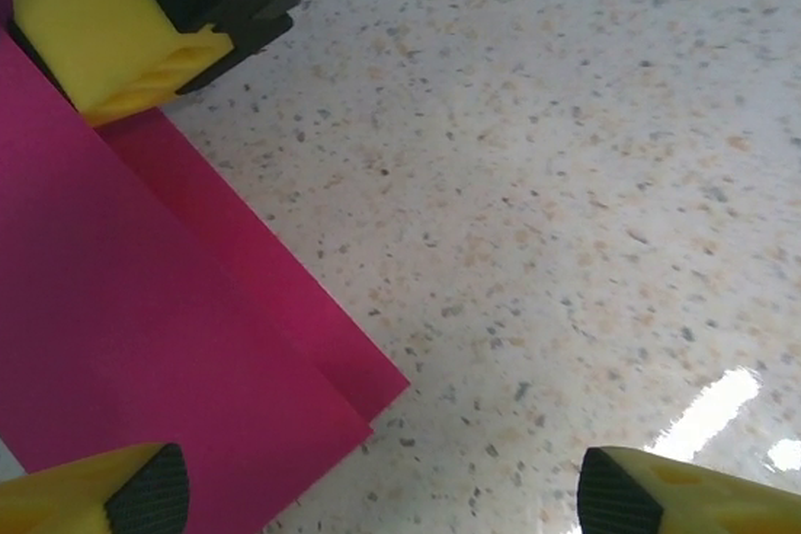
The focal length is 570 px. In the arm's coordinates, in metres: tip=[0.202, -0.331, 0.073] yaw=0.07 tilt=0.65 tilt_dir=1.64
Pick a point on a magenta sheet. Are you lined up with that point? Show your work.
Magenta sheet: pixel (80, 313)
Going straight down, the gripper lands at: (382, 431)
Offset right in the picture ≈ -0.068 m
Offset up in the picture ≈ 0.029 m
Picture right, in the arm's axes = (cos(yaw), sin(yaw)) = (cos(0.07), sin(0.07)) = (0.998, 0.070)
Picture up, in the arm's axes = (-sin(yaw), cos(yaw)) = (-0.070, 0.998)
Move = offset right × picture right + offset up × picture up = -0.068 × (0.998, 0.070) + 0.029 × (-0.070, 0.998) = (-0.070, 0.024) m
Target = tip + move = (0.202, -0.331) + (-0.070, 0.024) = (0.132, -0.307) m
Distance to move = √((-0.070)² + 0.024²) = 0.074 m
Lined up (within 0.02 m)? 0.074 ≥ 0.02, so no
